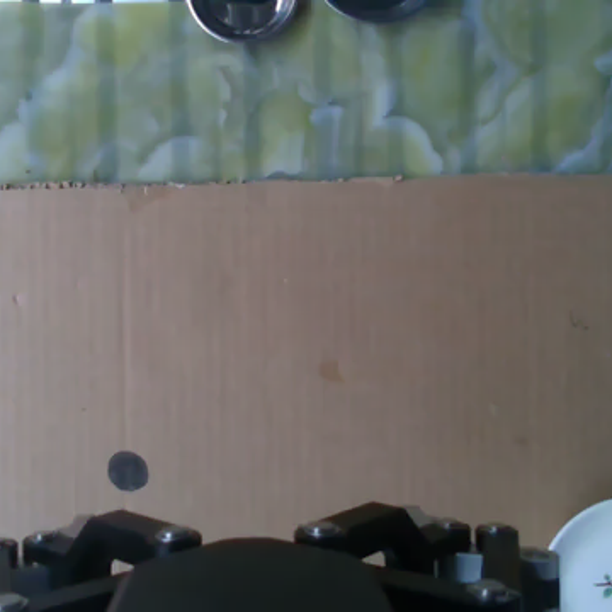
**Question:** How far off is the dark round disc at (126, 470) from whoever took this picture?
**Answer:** 415 millimetres

